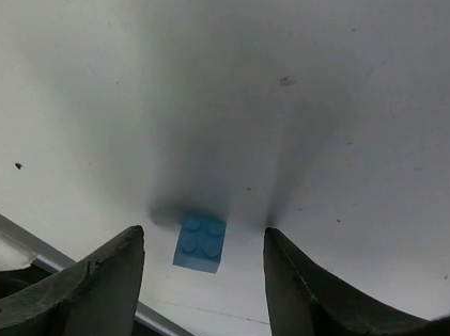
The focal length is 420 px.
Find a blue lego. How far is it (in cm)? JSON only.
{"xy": [202, 232], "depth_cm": 14.8}
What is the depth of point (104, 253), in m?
0.114
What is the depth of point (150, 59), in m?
0.094
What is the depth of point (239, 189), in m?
0.132
